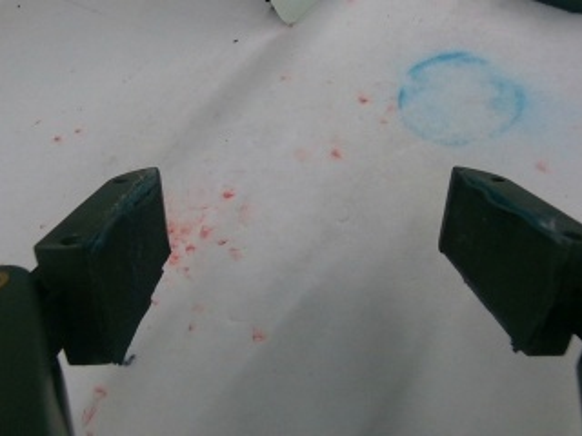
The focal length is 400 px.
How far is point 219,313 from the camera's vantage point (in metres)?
0.135

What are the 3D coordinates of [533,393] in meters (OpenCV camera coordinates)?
(0.064, 0.046, 0.104)

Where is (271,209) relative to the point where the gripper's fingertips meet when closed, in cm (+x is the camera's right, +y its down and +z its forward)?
(-1.0, 0.1, 4.3)

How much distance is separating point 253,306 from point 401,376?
5.1 cm

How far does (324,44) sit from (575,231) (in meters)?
0.151

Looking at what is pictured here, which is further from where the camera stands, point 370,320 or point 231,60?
point 231,60

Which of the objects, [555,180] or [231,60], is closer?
[555,180]

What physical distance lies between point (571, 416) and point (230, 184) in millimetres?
131

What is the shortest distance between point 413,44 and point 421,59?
1.0cm

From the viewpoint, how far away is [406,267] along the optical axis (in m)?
0.128

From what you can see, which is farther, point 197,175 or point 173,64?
point 173,64

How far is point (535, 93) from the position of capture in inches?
5.85

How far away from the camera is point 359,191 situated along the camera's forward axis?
0.479 ft

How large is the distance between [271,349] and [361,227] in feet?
0.167

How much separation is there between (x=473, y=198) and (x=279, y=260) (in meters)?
0.070

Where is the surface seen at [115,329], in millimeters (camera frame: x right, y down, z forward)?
(-36, 23, 80)

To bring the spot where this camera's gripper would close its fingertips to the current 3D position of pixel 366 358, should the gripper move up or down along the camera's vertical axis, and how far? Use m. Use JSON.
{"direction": "down", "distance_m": 0.047}

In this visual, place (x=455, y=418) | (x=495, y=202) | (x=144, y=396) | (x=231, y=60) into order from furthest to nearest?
(x=231, y=60) → (x=144, y=396) → (x=455, y=418) → (x=495, y=202)

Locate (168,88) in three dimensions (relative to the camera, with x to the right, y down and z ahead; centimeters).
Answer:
(-6.3, -6.7, 20.2)

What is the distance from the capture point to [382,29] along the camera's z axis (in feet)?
0.606

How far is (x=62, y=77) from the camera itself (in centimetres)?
23.1

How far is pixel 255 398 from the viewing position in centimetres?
11.9

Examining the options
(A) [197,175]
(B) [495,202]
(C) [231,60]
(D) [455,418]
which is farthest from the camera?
(C) [231,60]

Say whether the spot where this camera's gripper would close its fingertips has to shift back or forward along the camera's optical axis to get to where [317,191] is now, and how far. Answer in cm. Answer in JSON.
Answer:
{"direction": "forward", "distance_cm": 4.2}

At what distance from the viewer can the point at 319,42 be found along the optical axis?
19.1cm

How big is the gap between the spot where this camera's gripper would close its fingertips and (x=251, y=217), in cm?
4.7

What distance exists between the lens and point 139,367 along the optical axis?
0.434 ft
